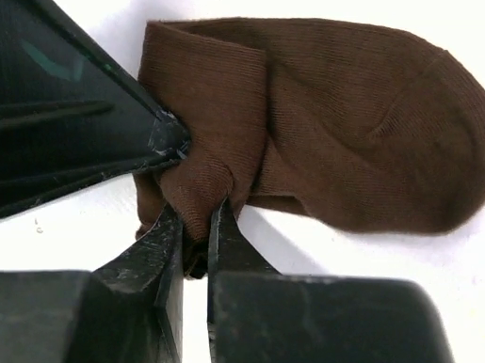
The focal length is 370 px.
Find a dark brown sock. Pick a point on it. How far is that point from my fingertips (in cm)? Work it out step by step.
Where the fingertips would meet: at (201, 206), depth ≈ 14.9 cm
Dark brown sock: at (348, 125), depth ≈ 13.5 cm
Ahead = object depth − fingertip depth = 13.5 − 14.9 = -1.4 cm
Right of the fingertips ≈ 5.4 cm
Down from the fingertips ≈ -3.1 cm
Straight-line distance = √(ahead² + right² + down²) = √((-1.4)² + 5.4² + (-3.1)²) = 6.4 cm
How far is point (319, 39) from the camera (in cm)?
13.2
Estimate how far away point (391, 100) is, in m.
0.13
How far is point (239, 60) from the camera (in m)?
0.13
